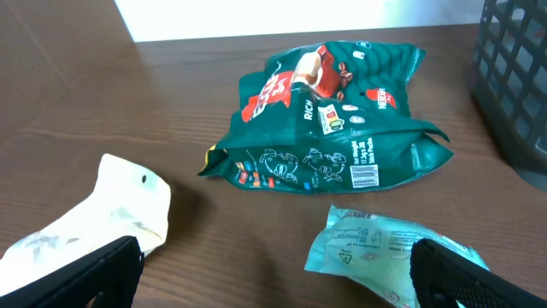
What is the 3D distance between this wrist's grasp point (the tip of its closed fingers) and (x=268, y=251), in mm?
159

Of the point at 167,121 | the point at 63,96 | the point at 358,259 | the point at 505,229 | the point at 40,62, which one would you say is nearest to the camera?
the point at 358,259

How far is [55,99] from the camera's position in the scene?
0.511 meters

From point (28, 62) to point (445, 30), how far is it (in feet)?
2.404

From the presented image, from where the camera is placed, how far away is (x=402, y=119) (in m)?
0.236

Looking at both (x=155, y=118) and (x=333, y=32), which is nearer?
(x=155, y=118)

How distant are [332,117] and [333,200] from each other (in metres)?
0.082

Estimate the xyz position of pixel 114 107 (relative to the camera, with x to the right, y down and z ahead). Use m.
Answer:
(-0.271, -0.079, 0.466)

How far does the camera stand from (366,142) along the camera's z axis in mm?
228

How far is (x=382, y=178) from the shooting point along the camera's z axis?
0.250 metres

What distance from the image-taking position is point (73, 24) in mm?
532

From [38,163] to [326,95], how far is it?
40.2 centimetres

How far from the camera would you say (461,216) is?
0.797ft

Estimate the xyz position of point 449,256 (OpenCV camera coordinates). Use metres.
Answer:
(0.048, 0.028, 0.076)

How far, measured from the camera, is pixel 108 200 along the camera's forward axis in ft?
0.950

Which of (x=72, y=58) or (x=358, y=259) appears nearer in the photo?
(x=358, y=259)

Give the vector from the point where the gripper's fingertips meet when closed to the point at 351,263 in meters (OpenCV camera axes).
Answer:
(0.053, 0.040, 0.093)

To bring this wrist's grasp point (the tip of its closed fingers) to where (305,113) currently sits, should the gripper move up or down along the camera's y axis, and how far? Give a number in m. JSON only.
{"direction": "up", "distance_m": 0.070}

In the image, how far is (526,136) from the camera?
242mm

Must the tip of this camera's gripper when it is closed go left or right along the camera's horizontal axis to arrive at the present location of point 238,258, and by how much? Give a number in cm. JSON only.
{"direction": "left", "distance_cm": 3.1}

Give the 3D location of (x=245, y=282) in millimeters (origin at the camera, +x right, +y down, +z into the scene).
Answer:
(-24, 106, 228)

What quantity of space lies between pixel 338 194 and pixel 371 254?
0.096 m

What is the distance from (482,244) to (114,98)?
21.74 inches

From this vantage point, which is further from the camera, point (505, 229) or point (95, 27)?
point (95, 27)

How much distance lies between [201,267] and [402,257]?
0.164 metres

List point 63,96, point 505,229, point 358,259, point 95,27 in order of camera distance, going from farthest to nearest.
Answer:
point 95,27
point 63,96
point 505,229
point 358,259

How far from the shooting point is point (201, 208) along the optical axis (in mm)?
289
